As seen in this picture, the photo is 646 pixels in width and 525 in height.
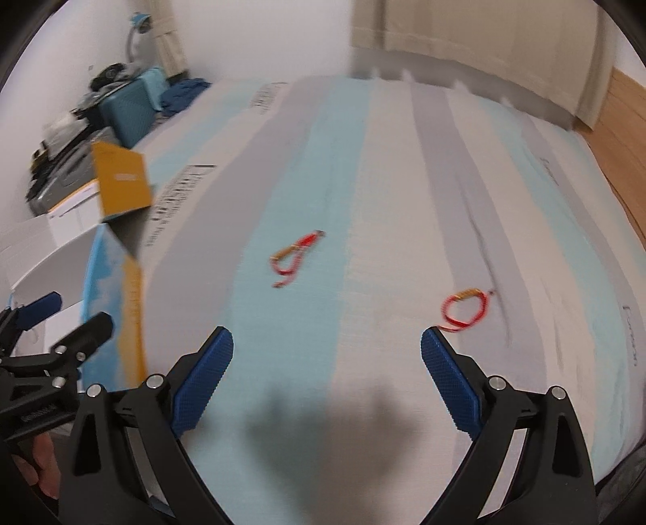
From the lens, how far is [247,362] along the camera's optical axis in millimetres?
257

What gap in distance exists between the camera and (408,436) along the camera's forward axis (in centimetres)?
20.5

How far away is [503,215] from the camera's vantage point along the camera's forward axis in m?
0.399

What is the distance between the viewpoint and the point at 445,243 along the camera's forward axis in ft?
1.164

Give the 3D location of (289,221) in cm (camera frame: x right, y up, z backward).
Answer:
(-6.4, 6.6, -38.4)

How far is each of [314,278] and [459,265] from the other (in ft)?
0.689

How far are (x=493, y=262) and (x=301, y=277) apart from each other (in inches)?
11.55

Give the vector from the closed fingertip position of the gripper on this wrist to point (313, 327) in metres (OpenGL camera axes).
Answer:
(-0.021, -0.037, -0.150)

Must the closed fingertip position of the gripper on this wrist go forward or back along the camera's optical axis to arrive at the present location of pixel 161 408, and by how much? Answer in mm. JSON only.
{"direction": "back", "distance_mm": 75}

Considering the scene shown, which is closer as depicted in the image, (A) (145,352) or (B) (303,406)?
(B) (303,406)

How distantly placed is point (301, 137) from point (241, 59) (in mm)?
762

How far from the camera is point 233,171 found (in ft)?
1.597

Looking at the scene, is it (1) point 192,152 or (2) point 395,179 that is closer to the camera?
(2) point 395,179

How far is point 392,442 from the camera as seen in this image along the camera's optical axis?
20.3cm

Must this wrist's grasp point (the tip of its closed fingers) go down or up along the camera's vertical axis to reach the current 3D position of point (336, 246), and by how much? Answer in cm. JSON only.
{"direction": "up", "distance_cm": 6.1}

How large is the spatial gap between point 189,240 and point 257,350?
228 mm

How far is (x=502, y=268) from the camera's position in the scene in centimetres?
32.3

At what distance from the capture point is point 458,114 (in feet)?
2.185

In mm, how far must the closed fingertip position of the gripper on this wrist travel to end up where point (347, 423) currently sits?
156

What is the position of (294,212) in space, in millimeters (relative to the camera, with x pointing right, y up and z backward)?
(-58, 83, -397)

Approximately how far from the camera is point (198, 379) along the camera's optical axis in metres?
0.074

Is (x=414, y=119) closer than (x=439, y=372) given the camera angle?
No

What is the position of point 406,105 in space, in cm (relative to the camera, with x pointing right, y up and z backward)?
(25.2, 52.5, -67.9)

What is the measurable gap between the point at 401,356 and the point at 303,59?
116.1 centimetres

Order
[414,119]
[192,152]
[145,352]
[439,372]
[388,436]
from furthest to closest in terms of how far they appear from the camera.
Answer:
[414,119]
[192,152]
[145,352]
[388,436]
[439,372]

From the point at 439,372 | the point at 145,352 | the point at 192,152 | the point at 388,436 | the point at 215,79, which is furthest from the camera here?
the point at 215,79

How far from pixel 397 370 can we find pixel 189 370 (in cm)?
22.9
